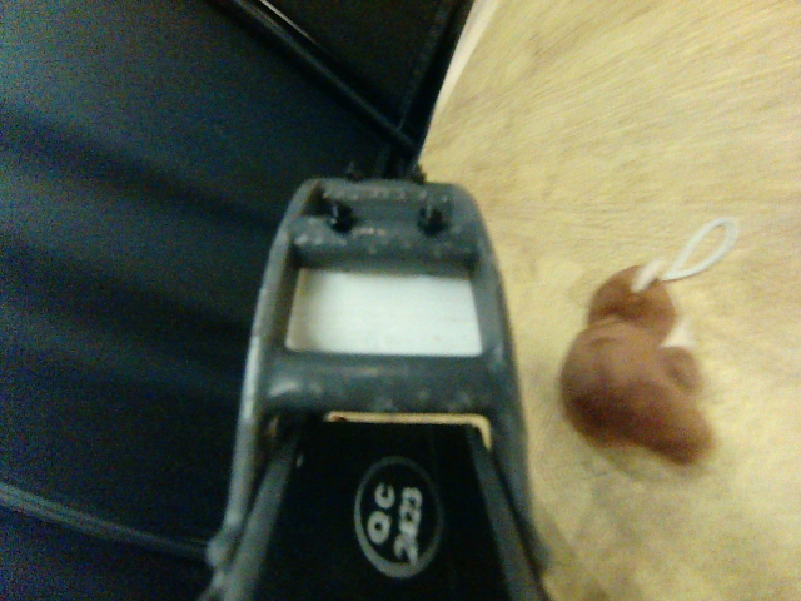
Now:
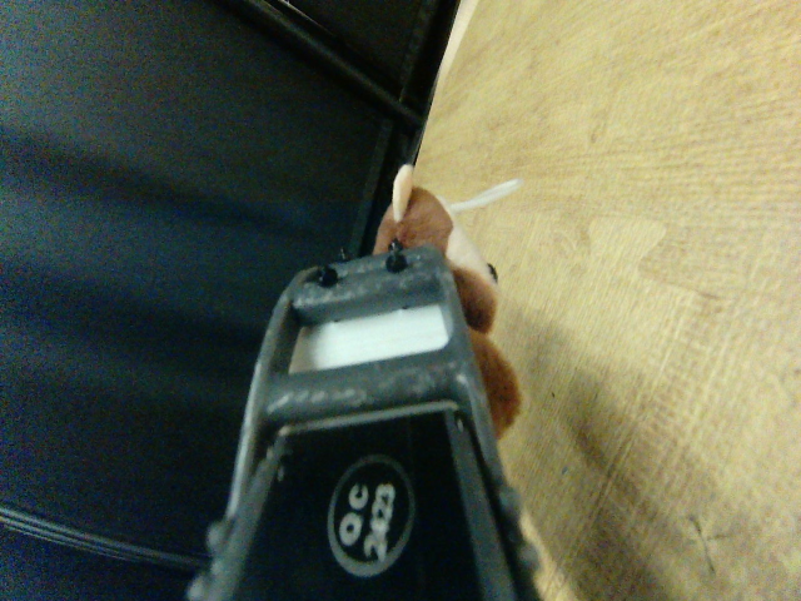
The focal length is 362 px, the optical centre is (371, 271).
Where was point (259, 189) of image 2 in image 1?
[264, 199]
